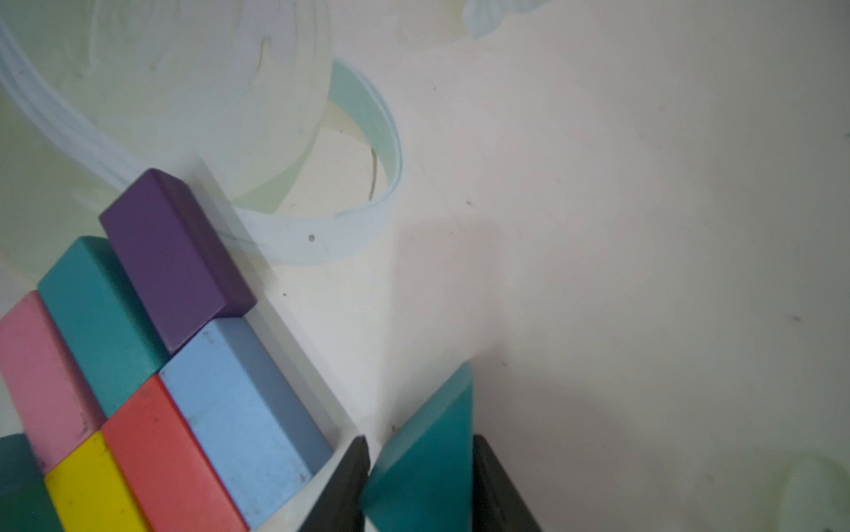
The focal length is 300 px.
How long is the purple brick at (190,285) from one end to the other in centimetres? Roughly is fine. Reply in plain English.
About 6 cm, I think.

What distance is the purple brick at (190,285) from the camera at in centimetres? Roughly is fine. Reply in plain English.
Somewhere near 11 cm.

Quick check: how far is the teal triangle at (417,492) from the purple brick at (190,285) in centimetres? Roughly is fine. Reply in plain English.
I'd say 10 cm.

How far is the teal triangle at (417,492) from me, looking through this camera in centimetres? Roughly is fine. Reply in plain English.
I'd estimate 8 cm.

